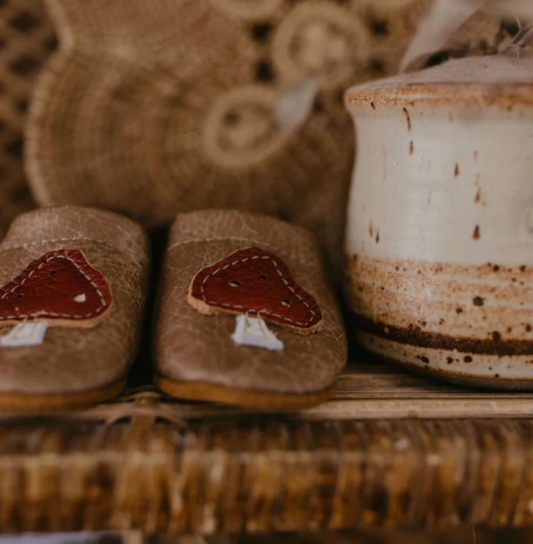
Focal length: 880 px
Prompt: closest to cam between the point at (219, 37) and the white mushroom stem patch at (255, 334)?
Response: white mushroom stem patch at (255, 334)

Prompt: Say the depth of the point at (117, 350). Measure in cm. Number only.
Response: 26.7

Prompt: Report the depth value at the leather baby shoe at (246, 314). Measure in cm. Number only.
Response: 27.4

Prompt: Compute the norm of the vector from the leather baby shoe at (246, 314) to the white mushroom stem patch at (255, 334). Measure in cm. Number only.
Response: 1.0

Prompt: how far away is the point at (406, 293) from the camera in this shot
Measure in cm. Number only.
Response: 28.8

